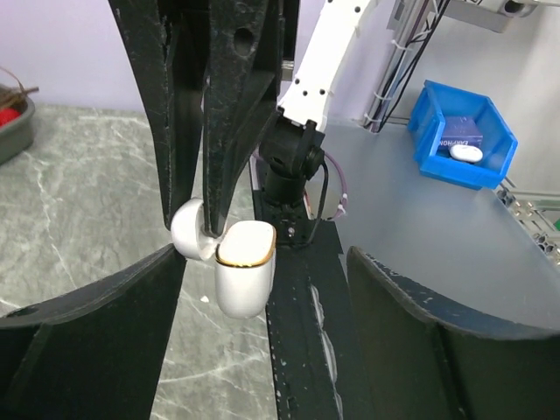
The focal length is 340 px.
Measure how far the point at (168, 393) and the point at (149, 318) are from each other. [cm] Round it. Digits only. 28
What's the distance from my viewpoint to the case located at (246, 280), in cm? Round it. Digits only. 13
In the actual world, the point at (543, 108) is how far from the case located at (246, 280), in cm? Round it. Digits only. 99
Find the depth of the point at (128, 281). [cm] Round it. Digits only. 10
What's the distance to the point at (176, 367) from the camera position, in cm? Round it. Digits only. 35
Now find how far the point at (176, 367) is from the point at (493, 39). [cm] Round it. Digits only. 84
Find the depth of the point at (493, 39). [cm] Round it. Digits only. 71
